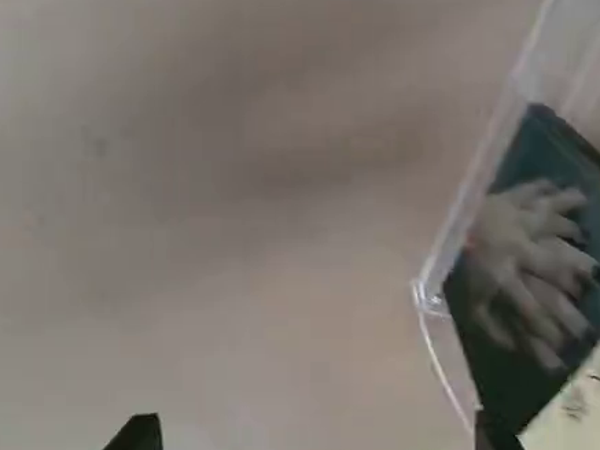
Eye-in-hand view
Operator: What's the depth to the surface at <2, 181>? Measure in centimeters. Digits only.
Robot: 41.5
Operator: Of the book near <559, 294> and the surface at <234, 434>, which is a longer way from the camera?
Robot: surface at <234, 434>
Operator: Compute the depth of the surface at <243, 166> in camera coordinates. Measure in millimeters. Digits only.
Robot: 388
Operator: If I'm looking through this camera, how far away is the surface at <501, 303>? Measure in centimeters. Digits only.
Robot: 33.3
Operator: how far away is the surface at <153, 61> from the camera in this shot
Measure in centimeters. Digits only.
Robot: 35.4
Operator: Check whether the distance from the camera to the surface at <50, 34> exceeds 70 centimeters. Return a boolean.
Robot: False
